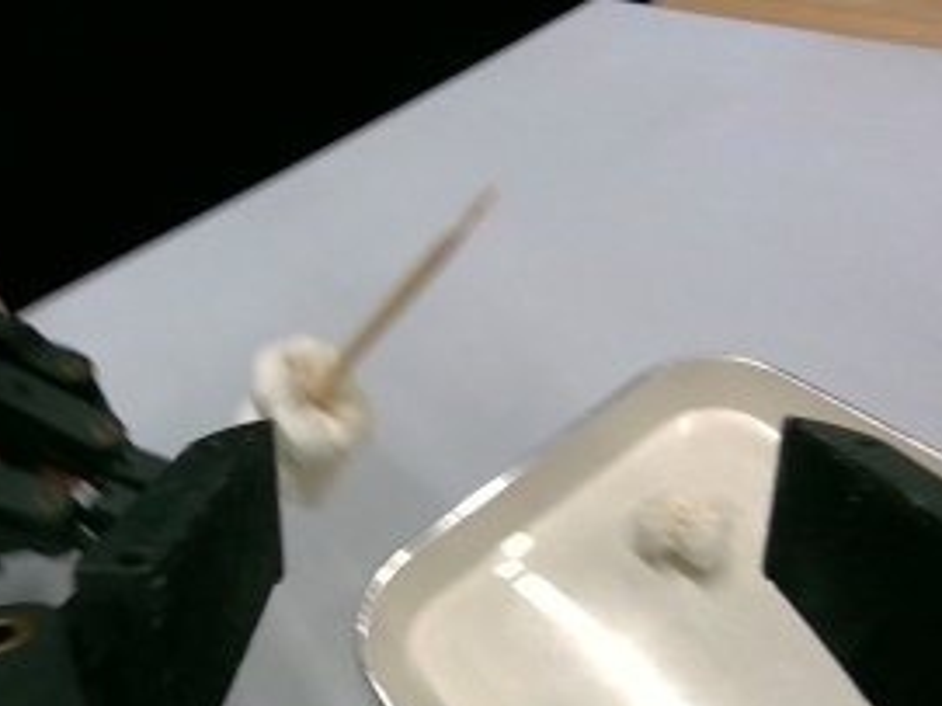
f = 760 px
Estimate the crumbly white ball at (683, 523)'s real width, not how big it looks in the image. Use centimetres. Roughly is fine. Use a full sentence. The true width of the crumbly white ball at (683, 523) is 2 cm.
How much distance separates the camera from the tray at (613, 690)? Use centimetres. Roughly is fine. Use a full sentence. Along the camera's viewing axis, the tray at (613, 690) is 19 cm out.
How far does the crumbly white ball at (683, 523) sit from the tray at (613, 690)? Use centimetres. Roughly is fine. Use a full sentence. Taking depth into account, the tray at (613, 690) and the crumbly white ball at (683, 523) are 5 cm apart.
